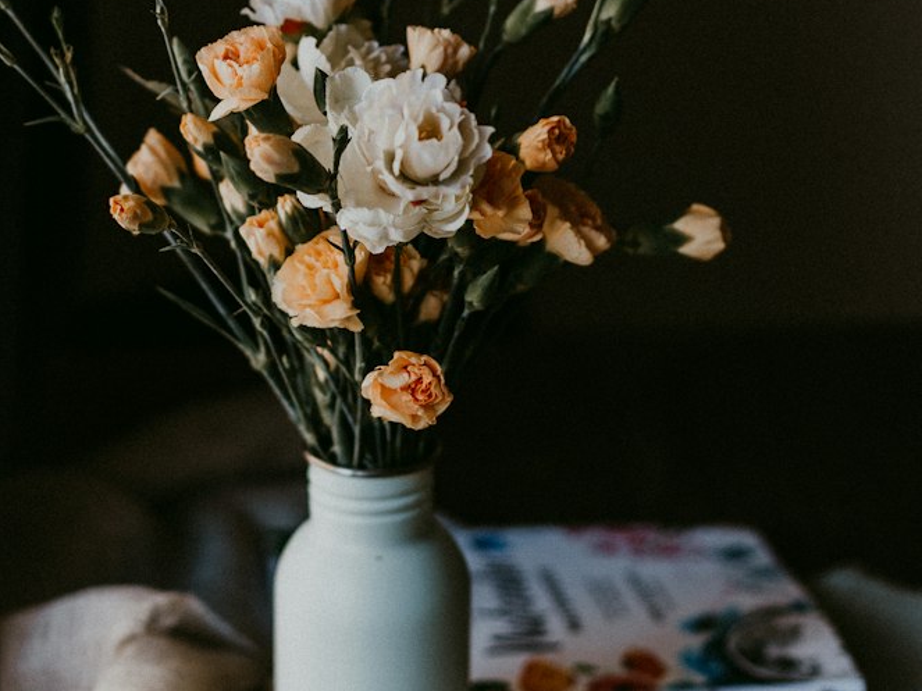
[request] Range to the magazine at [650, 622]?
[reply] That's 57.7 inches.
